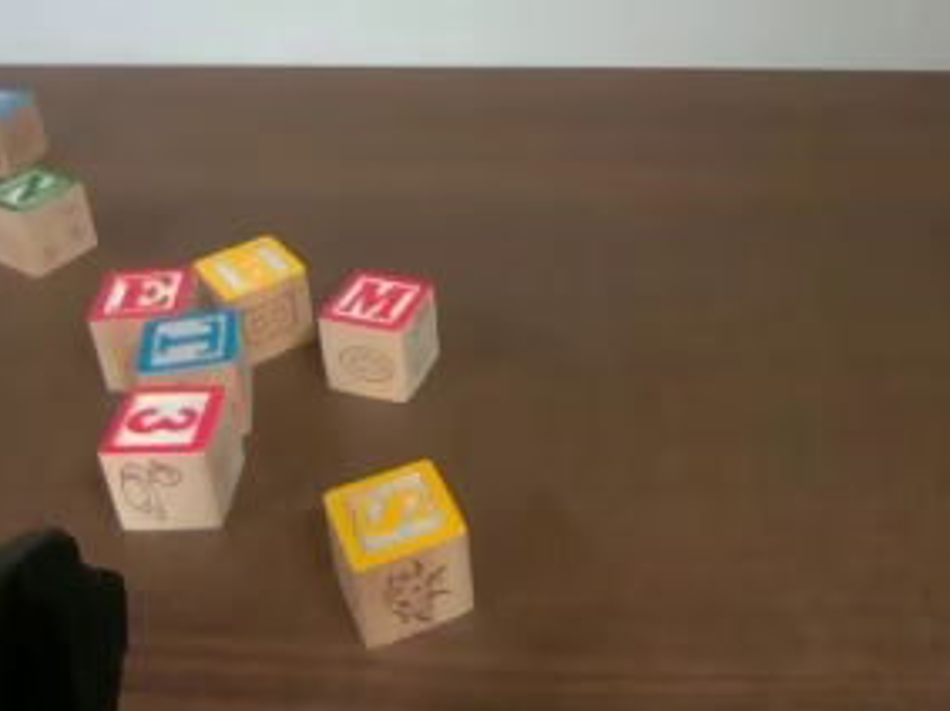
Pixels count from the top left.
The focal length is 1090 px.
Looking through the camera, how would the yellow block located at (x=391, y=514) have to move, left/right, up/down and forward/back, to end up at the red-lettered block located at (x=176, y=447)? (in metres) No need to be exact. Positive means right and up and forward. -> [-0.07, 0.01, 0.02]
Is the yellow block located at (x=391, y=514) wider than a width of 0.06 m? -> no
